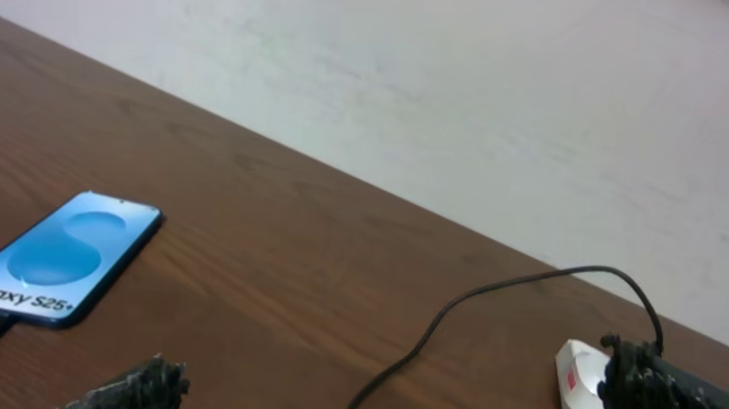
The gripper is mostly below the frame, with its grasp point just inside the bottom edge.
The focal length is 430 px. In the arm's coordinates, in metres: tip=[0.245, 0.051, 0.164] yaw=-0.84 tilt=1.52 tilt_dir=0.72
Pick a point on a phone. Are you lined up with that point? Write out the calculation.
Phone: pixel (41, 283)
Spot straight below the gripper: below the picture
Offset right in the picture ≈ -0.193 m
Offset up in the picture ≈ 0.170 m
Picture right, in the arm's axes = (cos(yaw), sin(yaw)) = (cos(-0.84), sin(-0.84)) = (0.667, -0.745)
Picture up, in the arm's axes = (-sin(yaw), cos(yaw)) = (0.745, 0.667)
Move = offset right × picture right + offset up × picture up = -0.193 × (0.667, -0.745) + 0.170 × (0.745, 0.667) = (-0.002, 0.257) m
Target = tip + move = (0.245, 0.051) + (-0.002, 0.257) = (0.243, 0.308) m
Length of the move = √((-0.002)² + 0.257²) = 0.257 m
Lined up (within 0.02 m)? 0.257 ≥ 0.02, so no
